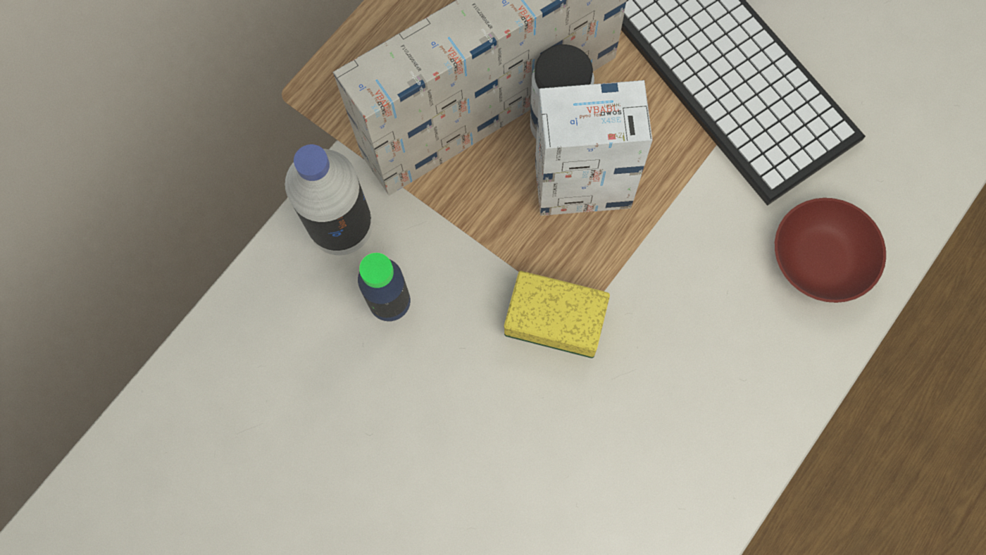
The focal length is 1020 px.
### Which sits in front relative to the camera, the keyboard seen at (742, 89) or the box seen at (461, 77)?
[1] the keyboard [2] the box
2

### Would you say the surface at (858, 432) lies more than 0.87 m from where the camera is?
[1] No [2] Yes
2

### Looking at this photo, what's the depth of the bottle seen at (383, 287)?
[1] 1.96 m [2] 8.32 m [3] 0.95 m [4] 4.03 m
3

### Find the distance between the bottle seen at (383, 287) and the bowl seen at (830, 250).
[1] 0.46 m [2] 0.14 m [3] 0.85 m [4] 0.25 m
1

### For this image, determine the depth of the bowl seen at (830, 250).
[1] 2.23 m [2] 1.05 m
2

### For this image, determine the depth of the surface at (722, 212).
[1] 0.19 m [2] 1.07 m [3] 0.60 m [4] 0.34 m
2

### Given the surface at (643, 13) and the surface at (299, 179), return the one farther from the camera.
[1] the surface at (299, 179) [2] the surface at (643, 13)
2

